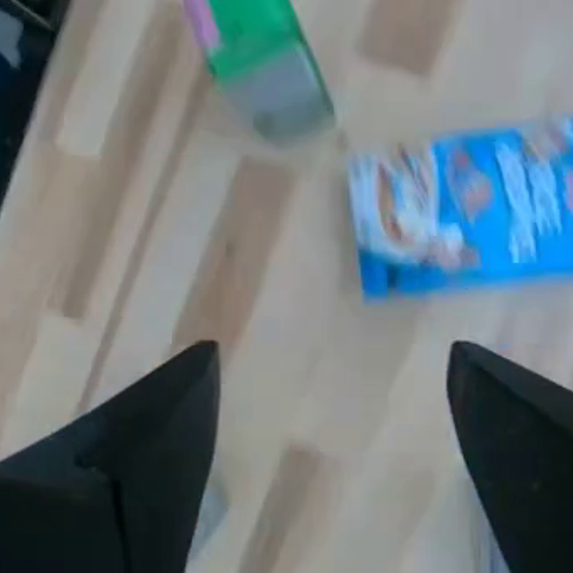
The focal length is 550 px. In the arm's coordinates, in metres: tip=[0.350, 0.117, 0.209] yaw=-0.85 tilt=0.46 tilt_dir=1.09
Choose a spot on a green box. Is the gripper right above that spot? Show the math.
Green box: pixel (246, 36)
Spot straight below the gripper: (365, 328)
Error right in the picture ≈ -0.040 m
Error up in the picture ≈ 0.112 m
Picture right, in the arm's axes = (cos(yaw), sin(yaw)) = (cos(-0.85), sin(-0.85)) = (0.660, -0.751)
Picture up, in the arm's axes = (-sin(yaw), cos(yaw)) = (0.751, 0.660)
Move = error right × picture right + error up × picture up = -0.040 × (0.660, -0.751) + 0.112 × (0.751, 0.660) = (0.058, 0.104) m
New position = tip + move = (0.350, 0.117) + (0.058, 0.104) = (0.408, 0.221) m
Distance to move = √(0.058² + 0.104²) = 0.119 m
Lined up (within 0.02 m)? 0.119 ≥ 0.02, so no
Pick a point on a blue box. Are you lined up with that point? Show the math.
Blue box: pixel (482, 211)
Spot straight below the gripper: (365, 328)
Error right in the picture ≈ 0.058 m
Error up in the picture ≈ 0.060 m
Picture right, in the arm's axes = (cos(yaw), sin(yaw)) = (cos(-0.85), sin(-0.85)) = (0.660, -0.751)
Picture up, in the arm's axes = (-sin(yaw), cos(yaw)) = (0.751, 0.660)
Move = error right × picture right + error up × picture up = 0.058 × (0.660, -0.751) + 0.060 × (0.751, 0.660) = (0.083, -0.004) m
New position = tip + move = (0.350, 0.117) + (0.083, -0.004) = (0.433, 0.113) m
Distance to move = √(0.083² + (-0.004)²) = 0.083 m
Lined up (within 0.02 m)? 0.083 ≥ 0.02, so no
